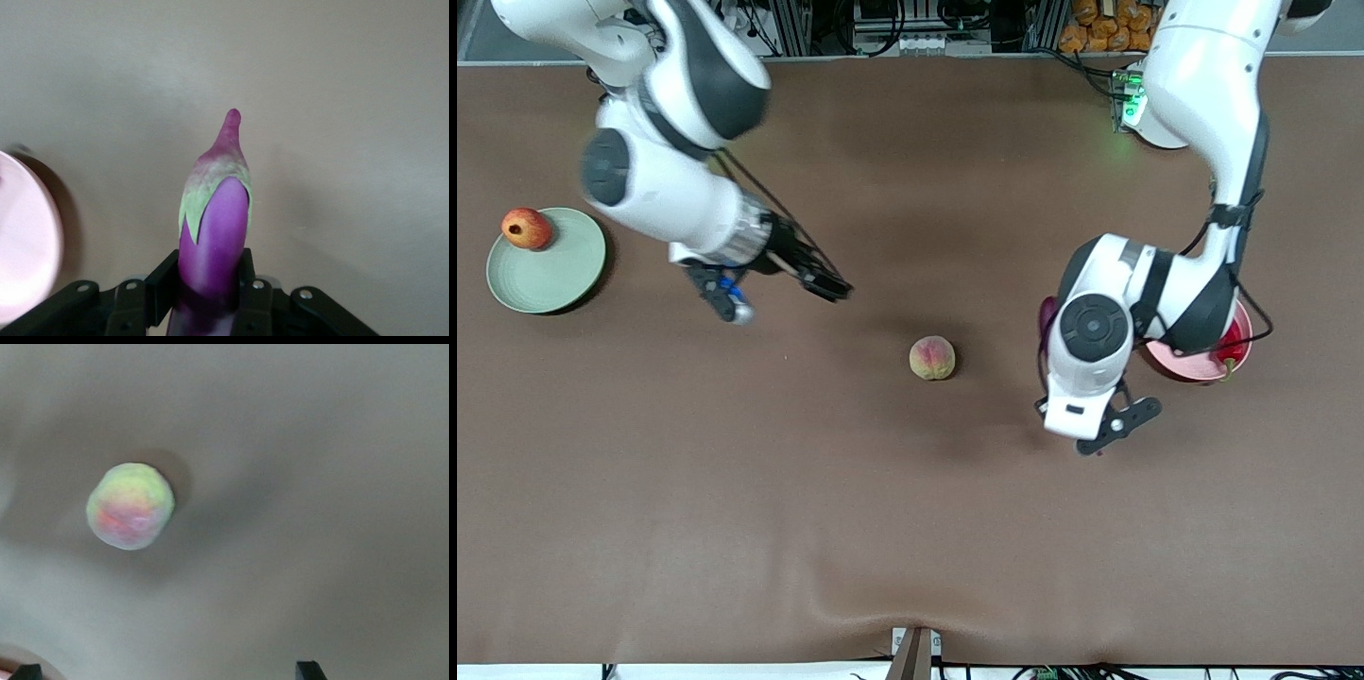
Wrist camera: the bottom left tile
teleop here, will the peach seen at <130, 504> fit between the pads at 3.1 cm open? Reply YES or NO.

NO.

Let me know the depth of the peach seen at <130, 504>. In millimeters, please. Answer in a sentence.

The peach seen at <130, 504> is at a depth of 361 mm.

